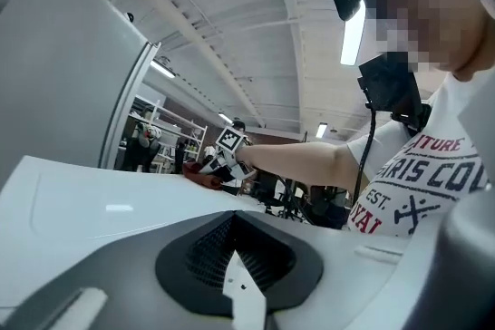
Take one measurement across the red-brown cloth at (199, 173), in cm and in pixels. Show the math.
Physical span ≈ 14.2 cm
Edges: (182, 165), (220, 185)
Apparent span = √((220 − 182)² + (185 − 165)²) = 43 px
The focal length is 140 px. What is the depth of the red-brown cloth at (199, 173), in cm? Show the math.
Depth = focal length × physical span / apparent span = 140 × 14.2 / 43 = 46.2 cm
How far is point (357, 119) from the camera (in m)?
2.810
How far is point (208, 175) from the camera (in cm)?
43.3
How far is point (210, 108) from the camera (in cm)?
440.5
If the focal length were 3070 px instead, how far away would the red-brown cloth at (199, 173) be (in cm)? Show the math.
Depth = focal length × physical span / apparent span = 3070 × 14.2 / 43 = 1013.8 cm
